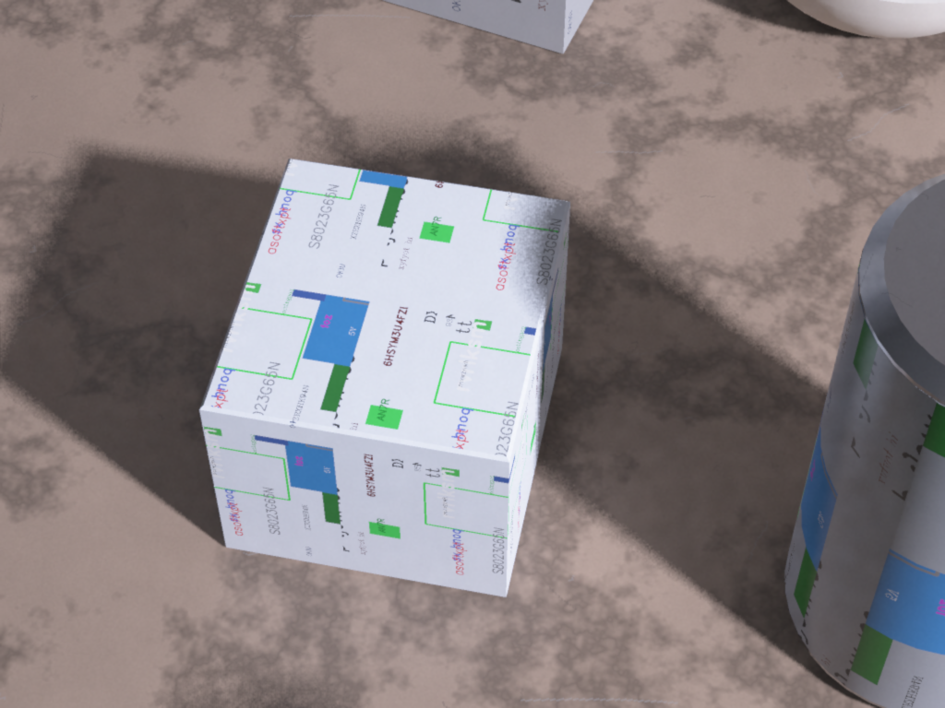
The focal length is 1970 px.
Q1. Is the box at pixel <389, 375> at a shallower depth than the surface at <503, 39>?
A1. yes

Q2. Estimate how far from the lens the surface at <94, 454> is. No need to be exact.
A2. 0.50 m

Q3. What's the straight distance from the surface at <362, 484> over to the box at pixel <389, 375>? No need to be exact.
A3. 0.03 m

